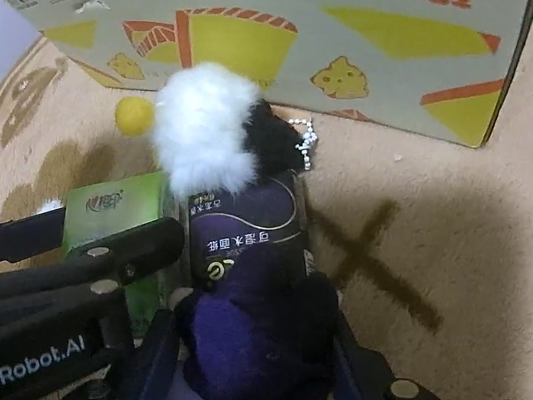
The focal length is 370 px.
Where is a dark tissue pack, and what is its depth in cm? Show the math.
Pixel: (225, 223)
Edge pixels: (188, 240), (306, 225)
Size in pixels = √((306 - 188)² + (240 - 225)²) = 119 px
Real size ≈ 4.6 cm
Depth = focal length · real size / size in pixels = 370 · 4.6 / 119 = 14.3 cm
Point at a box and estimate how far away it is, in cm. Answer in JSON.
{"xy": [384, 2], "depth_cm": 8.7}
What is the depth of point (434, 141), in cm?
14.4
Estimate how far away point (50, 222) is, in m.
0.163
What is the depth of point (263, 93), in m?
0.171
